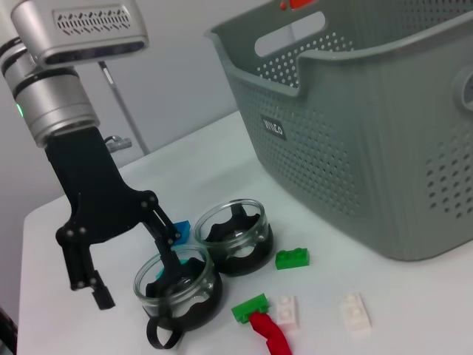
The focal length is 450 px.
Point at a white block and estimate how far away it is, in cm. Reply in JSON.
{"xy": [286, 318], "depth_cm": 36.9}
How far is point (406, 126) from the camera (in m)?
0.310
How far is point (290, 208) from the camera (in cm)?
52.1
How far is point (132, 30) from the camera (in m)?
0.352
